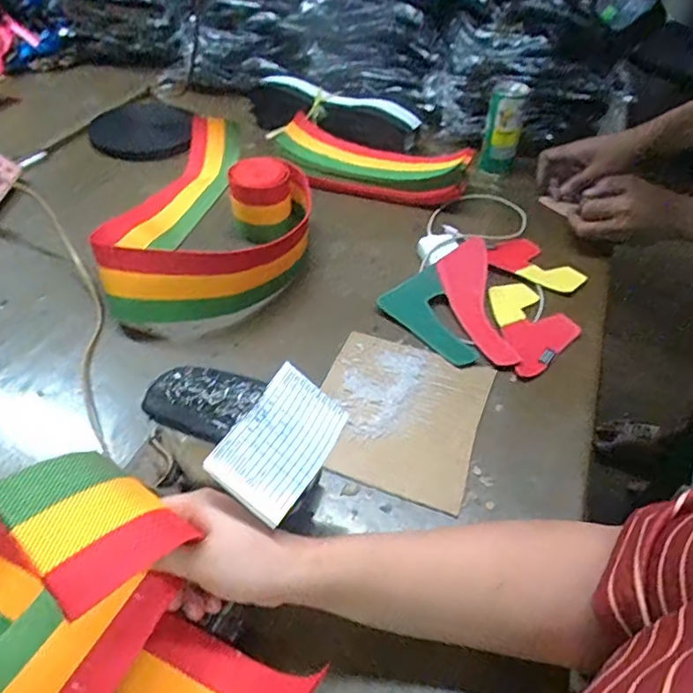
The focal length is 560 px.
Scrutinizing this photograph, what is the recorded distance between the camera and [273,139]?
837 mm

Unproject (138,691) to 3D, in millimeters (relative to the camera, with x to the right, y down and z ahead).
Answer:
(-127, 212, 344)

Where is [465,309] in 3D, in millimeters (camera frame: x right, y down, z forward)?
(135, -43, 640)

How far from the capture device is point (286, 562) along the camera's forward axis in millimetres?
351

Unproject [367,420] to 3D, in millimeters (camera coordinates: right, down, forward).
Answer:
(20, 70, 533)

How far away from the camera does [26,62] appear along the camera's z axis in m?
1.118

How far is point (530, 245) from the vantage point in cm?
73.2

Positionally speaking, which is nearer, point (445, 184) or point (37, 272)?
point (37, 272)

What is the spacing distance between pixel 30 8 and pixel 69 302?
80.6cm

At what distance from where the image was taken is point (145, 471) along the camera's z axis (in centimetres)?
45.7

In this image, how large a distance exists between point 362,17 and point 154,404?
0.765 m

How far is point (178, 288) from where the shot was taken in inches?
23.43

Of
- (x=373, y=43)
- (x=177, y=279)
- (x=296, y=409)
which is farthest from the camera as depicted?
(x=373, y=43)

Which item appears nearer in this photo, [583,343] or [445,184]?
[583,343]

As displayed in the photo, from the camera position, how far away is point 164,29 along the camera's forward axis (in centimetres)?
105.5

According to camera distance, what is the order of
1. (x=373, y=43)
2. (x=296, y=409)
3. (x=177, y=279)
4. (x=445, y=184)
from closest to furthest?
1. (x=296, y=409)
2. (x=177, y=279)
3. (x=445, y=184)
4. (x=373, y=43)

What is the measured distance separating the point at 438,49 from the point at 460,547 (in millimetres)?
787

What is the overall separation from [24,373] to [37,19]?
2.904 ft

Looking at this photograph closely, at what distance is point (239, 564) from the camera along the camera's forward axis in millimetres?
348

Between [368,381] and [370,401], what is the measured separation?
0.027 m

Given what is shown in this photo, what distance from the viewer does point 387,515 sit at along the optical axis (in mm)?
464

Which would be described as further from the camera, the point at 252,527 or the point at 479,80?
the point at 479,80

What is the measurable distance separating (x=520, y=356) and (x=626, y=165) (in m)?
0.402
